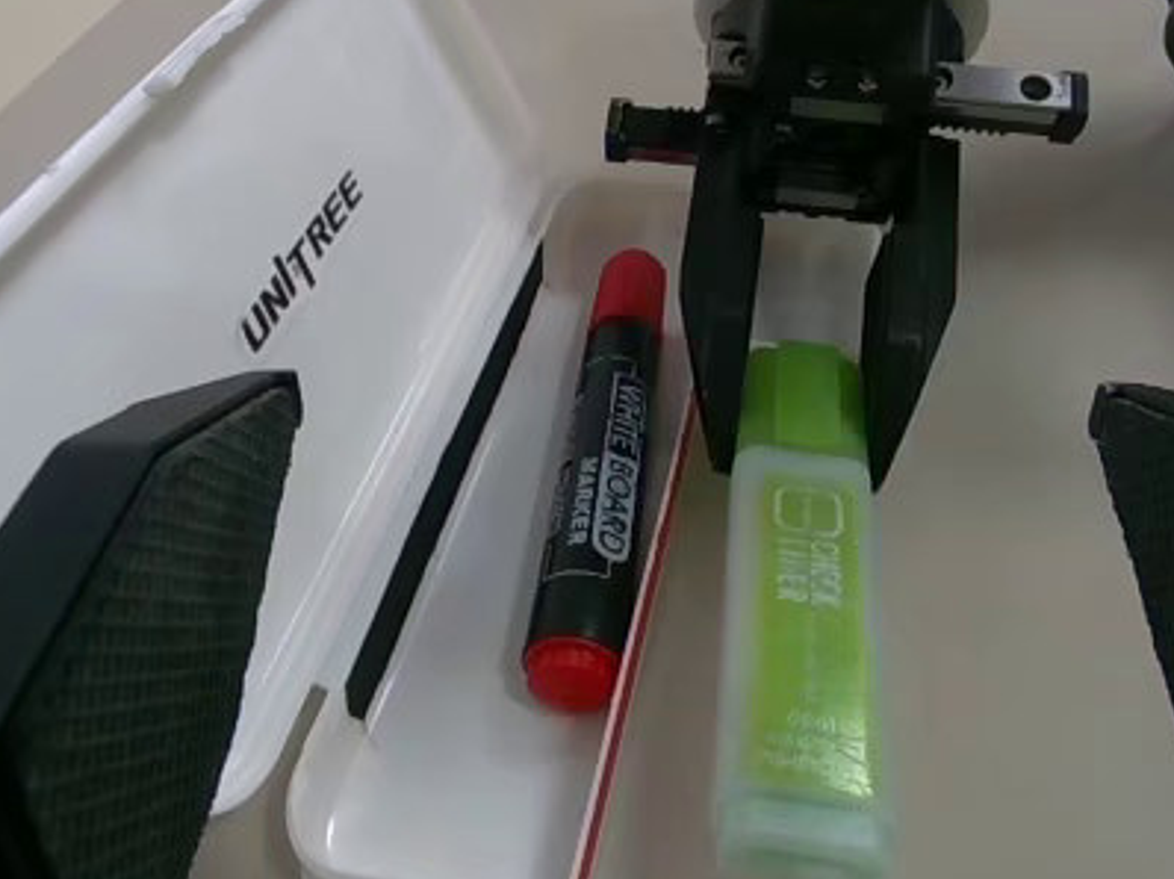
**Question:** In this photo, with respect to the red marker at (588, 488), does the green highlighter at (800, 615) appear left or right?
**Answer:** right

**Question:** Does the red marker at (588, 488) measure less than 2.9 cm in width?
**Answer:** yes

